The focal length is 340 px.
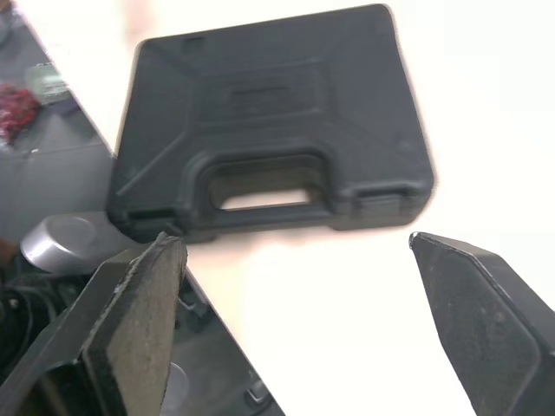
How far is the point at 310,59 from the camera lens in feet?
0.869

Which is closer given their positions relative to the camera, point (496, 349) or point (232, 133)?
point (496, 349)

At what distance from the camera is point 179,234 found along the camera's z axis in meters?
0.246

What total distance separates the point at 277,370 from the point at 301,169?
141 mm

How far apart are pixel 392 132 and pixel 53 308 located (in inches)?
15.50

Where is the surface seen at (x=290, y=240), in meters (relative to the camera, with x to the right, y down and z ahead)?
(0.009, 0.024, 0.268)

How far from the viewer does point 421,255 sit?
0.324ft

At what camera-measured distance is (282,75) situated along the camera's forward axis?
260 mm

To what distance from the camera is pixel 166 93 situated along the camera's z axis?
0.273 meters

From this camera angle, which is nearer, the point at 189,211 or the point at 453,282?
the point at 453,282

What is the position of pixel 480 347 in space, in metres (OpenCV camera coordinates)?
(0.042, 0.029, 0.070)

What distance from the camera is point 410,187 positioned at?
215 millimetres

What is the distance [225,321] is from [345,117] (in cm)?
17.1

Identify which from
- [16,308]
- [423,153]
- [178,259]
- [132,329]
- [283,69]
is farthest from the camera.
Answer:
[16,308]

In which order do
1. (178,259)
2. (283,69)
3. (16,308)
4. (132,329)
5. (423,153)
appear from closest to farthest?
(132,329), (178,259), (423,153), (283,69), (16,308)

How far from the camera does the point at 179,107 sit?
26.4 cm

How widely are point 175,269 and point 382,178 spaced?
0.526 ft

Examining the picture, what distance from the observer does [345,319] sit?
240 millimetres

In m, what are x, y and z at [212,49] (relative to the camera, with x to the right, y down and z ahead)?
(-0.058, -0.136, 0.286)

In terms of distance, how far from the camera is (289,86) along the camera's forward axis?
25.5 cm

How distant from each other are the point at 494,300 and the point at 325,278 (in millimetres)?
191

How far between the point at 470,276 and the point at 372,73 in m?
0.215

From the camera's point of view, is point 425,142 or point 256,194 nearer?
point 425,142
